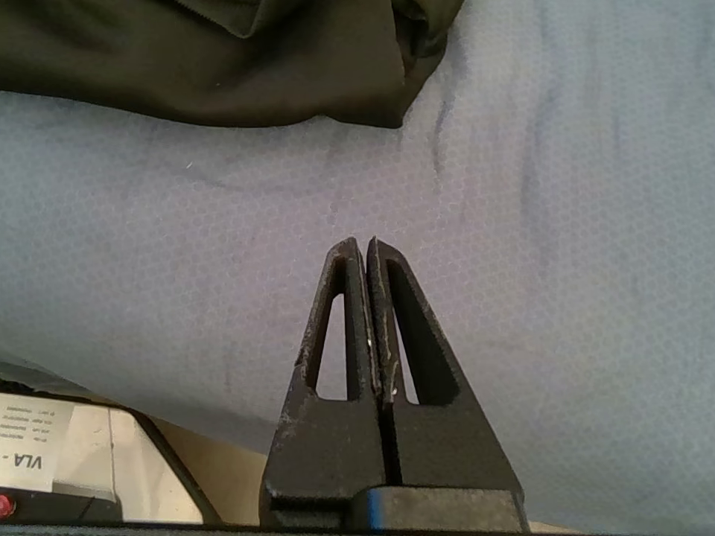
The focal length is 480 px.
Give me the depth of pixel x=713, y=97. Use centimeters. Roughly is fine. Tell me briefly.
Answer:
About 37 cm from the camera.
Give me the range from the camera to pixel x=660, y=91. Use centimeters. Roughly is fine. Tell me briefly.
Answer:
About 37 cm from the camera.
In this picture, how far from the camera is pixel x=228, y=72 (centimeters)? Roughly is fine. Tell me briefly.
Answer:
31 cm.
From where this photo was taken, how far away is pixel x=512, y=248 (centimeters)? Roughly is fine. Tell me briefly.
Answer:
Approximately 32 cm.
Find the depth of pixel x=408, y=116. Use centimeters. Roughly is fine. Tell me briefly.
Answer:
34 cm from the camera.
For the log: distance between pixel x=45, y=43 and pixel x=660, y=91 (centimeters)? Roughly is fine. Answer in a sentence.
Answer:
It comes to 43 cm.
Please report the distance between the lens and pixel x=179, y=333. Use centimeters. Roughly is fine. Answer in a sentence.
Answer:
Its depth is about 31 cm.
